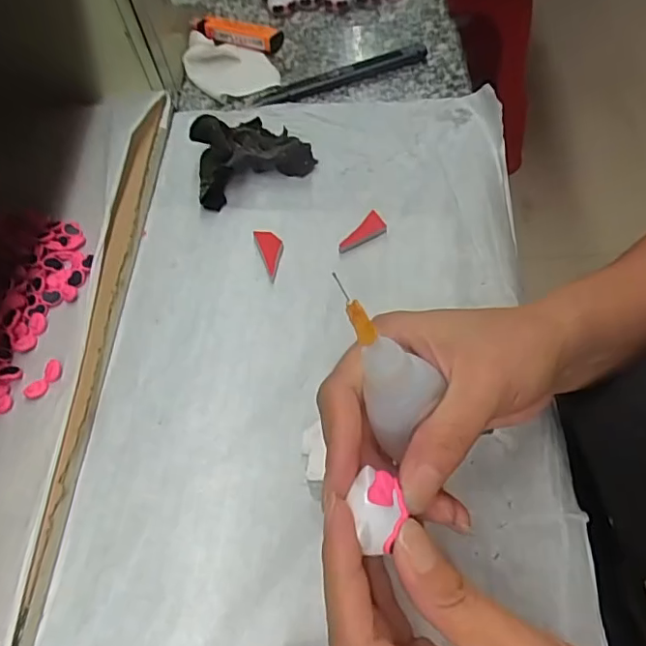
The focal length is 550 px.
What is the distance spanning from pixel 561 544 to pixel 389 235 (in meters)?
0.19

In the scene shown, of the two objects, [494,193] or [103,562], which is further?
[494,193]

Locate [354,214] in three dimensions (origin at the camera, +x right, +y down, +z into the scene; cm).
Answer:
(2.0, -7.1, 36.1)

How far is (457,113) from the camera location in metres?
0.41

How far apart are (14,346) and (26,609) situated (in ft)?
0.45

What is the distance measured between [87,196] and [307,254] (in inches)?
6.27

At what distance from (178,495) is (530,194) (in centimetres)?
133.3

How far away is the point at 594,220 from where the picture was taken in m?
1.55

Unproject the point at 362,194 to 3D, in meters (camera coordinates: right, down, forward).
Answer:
(0.026, -0.086, 0.374)

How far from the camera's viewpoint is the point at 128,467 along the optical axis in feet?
0.93

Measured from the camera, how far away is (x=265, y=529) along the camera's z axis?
0.856 ft

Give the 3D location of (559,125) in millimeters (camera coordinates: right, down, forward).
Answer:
(586, -490, 1373)

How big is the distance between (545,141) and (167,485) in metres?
1.39

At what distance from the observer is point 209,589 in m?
0.25

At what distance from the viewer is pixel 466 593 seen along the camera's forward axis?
6.58 inches

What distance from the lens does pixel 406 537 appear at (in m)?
0.17

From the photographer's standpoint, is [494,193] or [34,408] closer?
[34,408]

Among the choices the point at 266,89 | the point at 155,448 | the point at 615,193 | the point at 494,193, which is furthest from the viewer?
the point at 615,193

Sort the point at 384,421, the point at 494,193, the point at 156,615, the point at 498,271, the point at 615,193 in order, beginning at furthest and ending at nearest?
the point at 615,193 > the point at 494,193 > the point at 498,271 > the point at 156,615 > the point at 384,421

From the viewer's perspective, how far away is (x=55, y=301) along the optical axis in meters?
0.33

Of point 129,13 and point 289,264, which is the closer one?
point 289,264

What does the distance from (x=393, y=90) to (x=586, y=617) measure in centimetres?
36.7

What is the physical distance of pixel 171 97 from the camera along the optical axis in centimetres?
43.7
